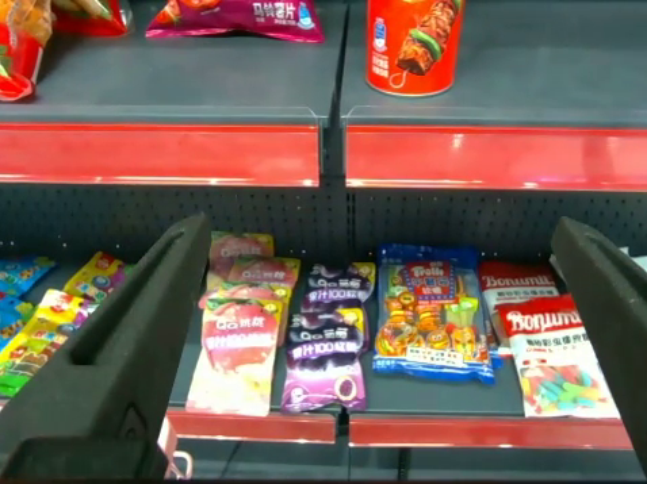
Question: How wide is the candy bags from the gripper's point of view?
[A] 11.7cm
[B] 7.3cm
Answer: [A]

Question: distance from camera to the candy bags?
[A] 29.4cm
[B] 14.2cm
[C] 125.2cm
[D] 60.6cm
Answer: [D]

